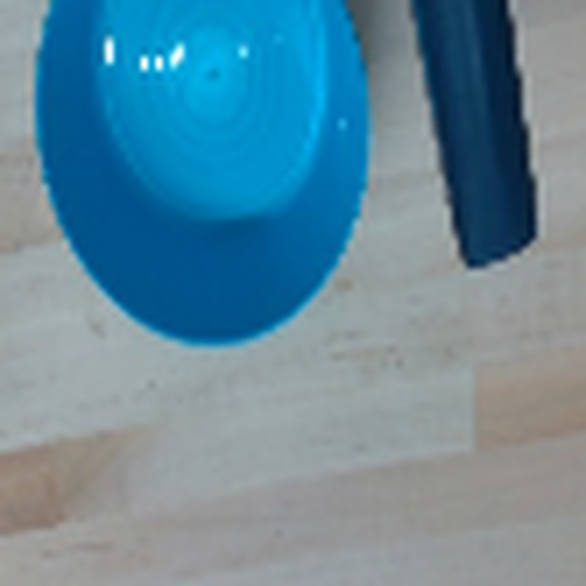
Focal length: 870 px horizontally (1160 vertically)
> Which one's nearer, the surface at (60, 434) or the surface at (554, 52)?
The surface at (554, 52) is in front.
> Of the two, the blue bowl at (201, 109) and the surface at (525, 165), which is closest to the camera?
The surface at (525, 165) is in front.
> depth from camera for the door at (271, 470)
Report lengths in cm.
I can't spot any door.
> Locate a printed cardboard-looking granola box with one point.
I can't spot any printed cardboard-looking granola box.
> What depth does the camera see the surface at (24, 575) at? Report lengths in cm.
Roughly 42.1 cm from the viewpoint.
